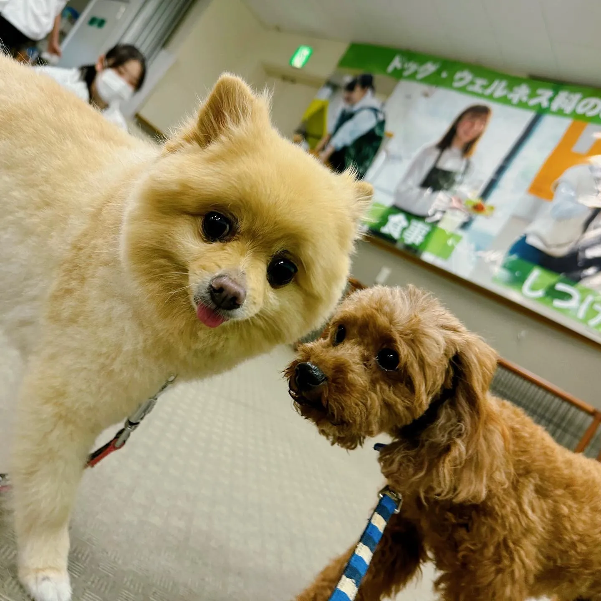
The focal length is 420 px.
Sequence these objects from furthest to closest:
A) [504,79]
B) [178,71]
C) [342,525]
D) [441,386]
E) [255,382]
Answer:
[178,71] > [504,79] > [255,382] > [342,525] > [441,386]

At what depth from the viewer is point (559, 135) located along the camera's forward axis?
122 inches

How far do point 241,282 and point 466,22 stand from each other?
3911 mm

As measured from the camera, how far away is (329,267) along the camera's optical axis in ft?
2.91

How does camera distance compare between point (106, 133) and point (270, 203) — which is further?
point (106, 133)

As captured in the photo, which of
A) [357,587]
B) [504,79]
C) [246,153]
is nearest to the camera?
[357,587]

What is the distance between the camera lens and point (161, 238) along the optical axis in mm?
797

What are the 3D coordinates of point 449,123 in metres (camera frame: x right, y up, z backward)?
(1.32, 1.57, -3.74)

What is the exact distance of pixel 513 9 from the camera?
123 inches

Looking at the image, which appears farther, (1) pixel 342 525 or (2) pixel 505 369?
(2) pixel 505 369

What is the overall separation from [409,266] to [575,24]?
2023mm

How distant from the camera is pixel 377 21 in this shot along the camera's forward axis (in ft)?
13.8

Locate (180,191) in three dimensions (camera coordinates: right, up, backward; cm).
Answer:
(-23, 21, -80)

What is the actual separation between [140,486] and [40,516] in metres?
0.42

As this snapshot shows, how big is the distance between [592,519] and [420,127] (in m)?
3.60

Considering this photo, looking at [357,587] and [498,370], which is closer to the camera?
[357,587]

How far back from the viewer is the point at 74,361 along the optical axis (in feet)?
2.60

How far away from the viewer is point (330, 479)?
1927mm

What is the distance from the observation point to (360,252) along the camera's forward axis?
4059 millimetres

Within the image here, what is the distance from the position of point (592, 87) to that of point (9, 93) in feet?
12.4

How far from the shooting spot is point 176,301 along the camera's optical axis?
0.81m

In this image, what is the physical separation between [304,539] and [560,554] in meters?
0.77

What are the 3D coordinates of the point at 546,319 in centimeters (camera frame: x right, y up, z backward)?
(165, -12, -283)
